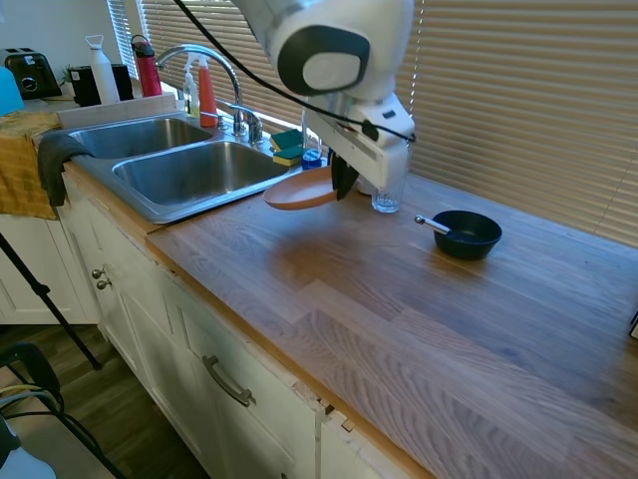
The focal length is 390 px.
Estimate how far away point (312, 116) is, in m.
0.639
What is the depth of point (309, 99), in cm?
62.6
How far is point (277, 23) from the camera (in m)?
0.440
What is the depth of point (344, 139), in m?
0.600
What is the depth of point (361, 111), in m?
0.520
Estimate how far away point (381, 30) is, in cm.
44.9
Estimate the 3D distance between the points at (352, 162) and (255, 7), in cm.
24.4
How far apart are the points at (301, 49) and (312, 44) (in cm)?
1.3
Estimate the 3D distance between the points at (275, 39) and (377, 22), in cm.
11.6
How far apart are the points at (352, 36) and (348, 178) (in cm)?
24.8
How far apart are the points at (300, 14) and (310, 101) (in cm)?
20.3
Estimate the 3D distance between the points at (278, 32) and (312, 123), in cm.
21.7
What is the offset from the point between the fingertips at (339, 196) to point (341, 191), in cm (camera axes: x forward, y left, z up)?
-3.1, -0.2, 0.5
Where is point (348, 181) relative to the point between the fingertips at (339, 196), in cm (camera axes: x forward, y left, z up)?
-4.9, -1.2, 2.0
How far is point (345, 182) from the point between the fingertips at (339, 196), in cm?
5.4
